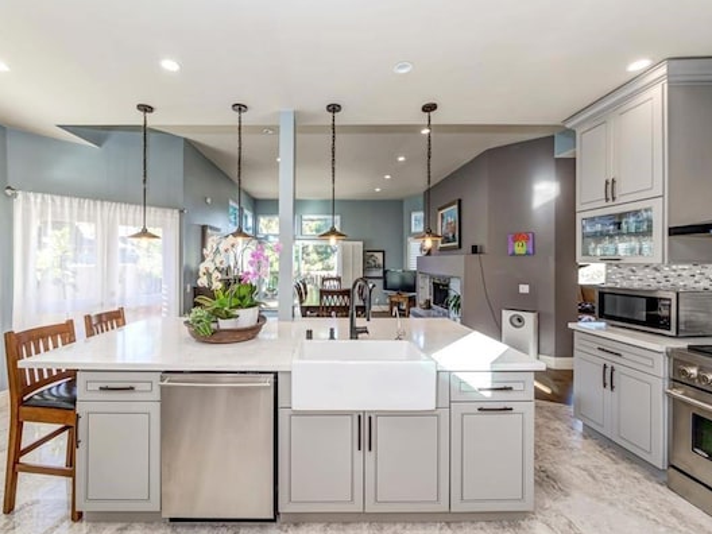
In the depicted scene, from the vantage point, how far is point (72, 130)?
344 centimetres

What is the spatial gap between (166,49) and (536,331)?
4.79 metres

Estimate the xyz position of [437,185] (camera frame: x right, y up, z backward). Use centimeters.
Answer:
(155, 157, -705)

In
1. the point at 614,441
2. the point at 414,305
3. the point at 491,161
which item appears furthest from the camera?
the point at 414,305

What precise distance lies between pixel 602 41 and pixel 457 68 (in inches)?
30.8

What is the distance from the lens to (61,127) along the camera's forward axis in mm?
3277

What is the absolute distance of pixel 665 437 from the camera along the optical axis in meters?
2.31

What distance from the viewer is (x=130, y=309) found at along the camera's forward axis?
3.91 metres

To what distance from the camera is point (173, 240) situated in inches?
164

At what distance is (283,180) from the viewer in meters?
3.07

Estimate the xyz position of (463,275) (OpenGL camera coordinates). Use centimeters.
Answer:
(155, -13, -536)

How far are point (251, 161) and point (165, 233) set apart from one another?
1.92m

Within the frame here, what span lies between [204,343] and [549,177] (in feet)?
14.7

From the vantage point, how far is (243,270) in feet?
8.06

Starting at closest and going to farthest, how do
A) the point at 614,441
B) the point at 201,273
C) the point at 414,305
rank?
the point at 201,273 → the point at 614,441 → the point at 414,305

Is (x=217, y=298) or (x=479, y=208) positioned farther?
(x=479, y=208)

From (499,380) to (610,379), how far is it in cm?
139

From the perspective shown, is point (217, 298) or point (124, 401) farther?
point (217, 298)

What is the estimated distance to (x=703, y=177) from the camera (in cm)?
249

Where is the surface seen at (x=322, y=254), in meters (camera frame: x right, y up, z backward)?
(-0.85, 0.32, -8.85)

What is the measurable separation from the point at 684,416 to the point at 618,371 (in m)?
0.46

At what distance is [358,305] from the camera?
4.62 m

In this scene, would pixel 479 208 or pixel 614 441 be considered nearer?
pixel 614 441
